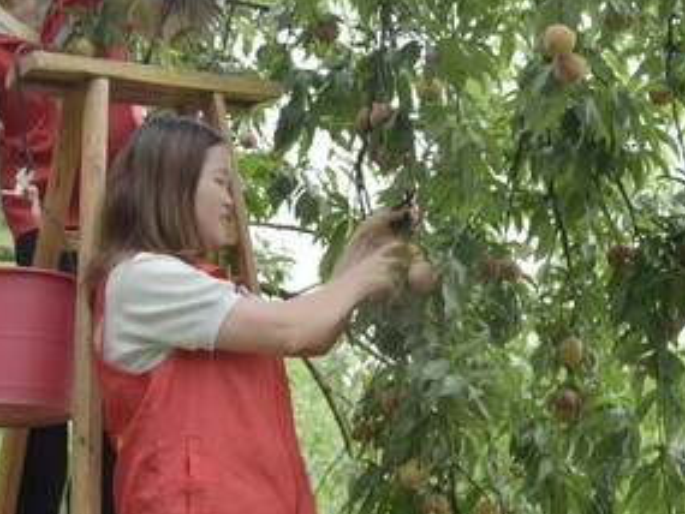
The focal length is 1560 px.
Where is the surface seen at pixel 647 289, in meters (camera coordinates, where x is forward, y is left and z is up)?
(2.24, -0.43, -0.05)

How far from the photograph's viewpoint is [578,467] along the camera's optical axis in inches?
97.3

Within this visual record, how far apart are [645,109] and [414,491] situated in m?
0.73

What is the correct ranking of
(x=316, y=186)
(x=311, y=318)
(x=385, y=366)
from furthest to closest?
(x=316, y=186) → (x=385, y=366) → (x=311, y=318)

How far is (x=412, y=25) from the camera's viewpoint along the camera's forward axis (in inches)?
92.9

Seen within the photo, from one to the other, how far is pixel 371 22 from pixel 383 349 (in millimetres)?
528

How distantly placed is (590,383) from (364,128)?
2.01 ft

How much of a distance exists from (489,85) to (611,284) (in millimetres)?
815

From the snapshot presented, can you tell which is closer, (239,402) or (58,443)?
(239,402)

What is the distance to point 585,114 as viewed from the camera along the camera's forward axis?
6.99 ft

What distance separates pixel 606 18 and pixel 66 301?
0.89 m

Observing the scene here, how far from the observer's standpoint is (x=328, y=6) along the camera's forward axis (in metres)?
2.84

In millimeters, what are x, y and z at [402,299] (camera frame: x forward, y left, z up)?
(2170, -82, -58)

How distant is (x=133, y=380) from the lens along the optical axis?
204 centimetres

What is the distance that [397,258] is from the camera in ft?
7.03

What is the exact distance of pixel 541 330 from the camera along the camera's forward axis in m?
2.62

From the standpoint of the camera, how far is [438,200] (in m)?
2.25

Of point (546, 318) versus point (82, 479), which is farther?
point (546, 318)

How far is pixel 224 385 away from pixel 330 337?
0.16m

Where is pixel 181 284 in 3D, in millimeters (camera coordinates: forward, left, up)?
(1990, 206, -35)

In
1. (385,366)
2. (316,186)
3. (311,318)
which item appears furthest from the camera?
(316,186)

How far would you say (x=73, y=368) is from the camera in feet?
7.36
